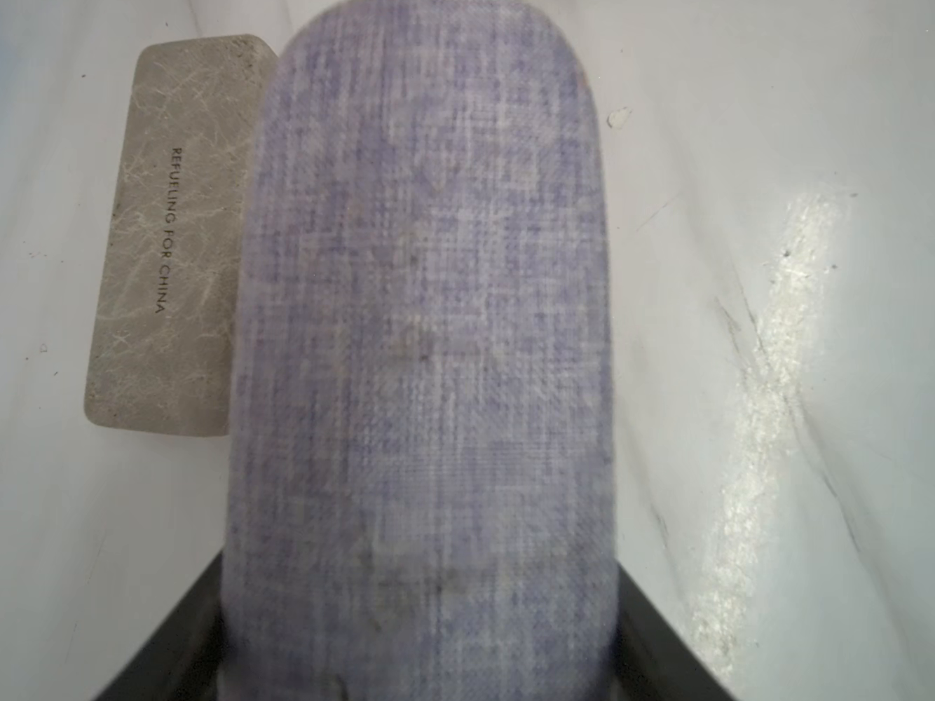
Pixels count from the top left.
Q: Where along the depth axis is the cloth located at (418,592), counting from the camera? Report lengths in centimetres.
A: Roughly 6.4 cm.
